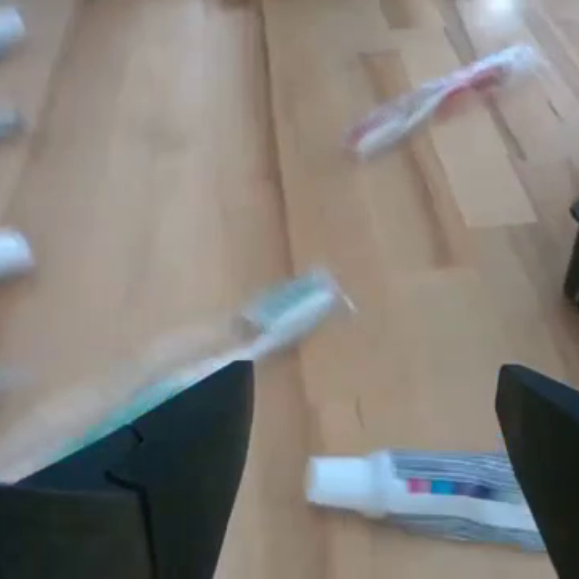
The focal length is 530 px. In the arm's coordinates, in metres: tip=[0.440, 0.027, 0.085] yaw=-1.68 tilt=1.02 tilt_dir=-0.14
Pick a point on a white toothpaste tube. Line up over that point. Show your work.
White toothpaste tube: at (422, 481)
Spot straight below the gripper: (356, 497)
Gap right in the picture ≈ 0.023 m
Gap up in the picture ≈ 0.005 m
Picture right, in the arm's axes = (cos(yaw), sin(yaw)) = (cos(-1.68), sin(-1.68)) = (-0.109, -0.994)
Picture up, in the arm's axes = (-sin(yaw), cos(yaw)) = (0.994, -0.109)
Move = gap right × picture right + gap up × picture up = 0.023 × (-0.109, -0.994) + 0.005 × (0.994, -0.109) = (0.002, -0.023) m
Goal = tip + move = (0.440, 0.027) + (0.002, -0.023) = (0.442, 0.004) m
Length of the move = √(0.002² + (-0.023)²) = 0.023 m
Lined up already (within 0.02 m)? 0.023 ≥ 0.02, so no
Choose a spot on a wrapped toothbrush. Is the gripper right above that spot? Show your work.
Wrapped toothbrush: at (285, 309)
Spot straight below the gripper: (356, 497)
Gap right in the picture ≈ -0.027 m
Gap up in the picture ≈ 0.076 m
Picture right, in the arm's axes = (cos(yaw), sin(yaw)) = (cos(-1.68), sin(-1.68)) = (-0.109, -0.994)
Picture up, in the arm's axes = (-sin(yaw), cos(yaw)) = (0.994, -0.109)
Move = gap right × picture right + gap up × picture up = -0.027 × (-0.109, -0.994) + 0.076 × (0.994, -0.109) = (0.078, 0.019) m
Goal = tip + move = (0.440, 0.027) + (0.078, 0.019) = (0.518, 0.046) m
Length of the move = √(0.078² + 0.019²) = 0.080 m
Lined up (within 0.02 m)? 0.080 ≥ 0.02, so no
